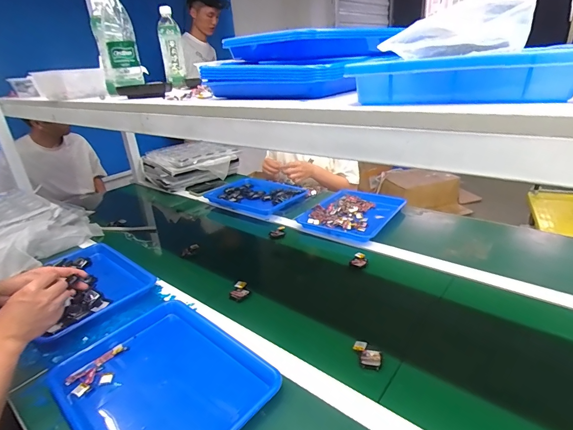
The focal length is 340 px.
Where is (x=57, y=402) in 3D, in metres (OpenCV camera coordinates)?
(-0.358, 0.293, 0.538)

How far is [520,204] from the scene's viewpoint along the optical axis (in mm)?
2283

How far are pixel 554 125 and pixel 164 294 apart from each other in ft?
2.430

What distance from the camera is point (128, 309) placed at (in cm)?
72.8

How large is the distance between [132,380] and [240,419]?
0.217m

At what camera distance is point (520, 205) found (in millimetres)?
2282

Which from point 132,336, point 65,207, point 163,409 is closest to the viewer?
point 163,409

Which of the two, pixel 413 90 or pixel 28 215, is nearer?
pixel 413 90

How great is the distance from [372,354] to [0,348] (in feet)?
1.927

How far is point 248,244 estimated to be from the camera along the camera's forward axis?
219.7cm

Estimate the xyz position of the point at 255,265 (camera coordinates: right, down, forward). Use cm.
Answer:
(-20.1, 32.8, 222.0)

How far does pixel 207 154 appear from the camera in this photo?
1.423 metres

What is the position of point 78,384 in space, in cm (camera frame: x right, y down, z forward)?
(-34.1, 27.7, 56.4)

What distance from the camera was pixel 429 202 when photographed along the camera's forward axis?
8.059 ft

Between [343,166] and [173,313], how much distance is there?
863 millimetres

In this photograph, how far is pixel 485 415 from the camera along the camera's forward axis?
49.2 cm

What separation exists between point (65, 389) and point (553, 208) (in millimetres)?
2351

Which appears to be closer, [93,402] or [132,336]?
[93,402]

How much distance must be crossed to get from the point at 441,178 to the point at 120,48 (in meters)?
2.246

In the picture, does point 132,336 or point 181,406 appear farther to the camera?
point 132,336

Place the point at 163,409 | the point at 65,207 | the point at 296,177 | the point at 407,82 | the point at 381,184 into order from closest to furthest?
the point at 407,82
the point at 163,409
the point at 65,207
the point at 296,177
the point at 381,184

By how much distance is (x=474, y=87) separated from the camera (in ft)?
1.081

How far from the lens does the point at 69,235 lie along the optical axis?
98.5cm
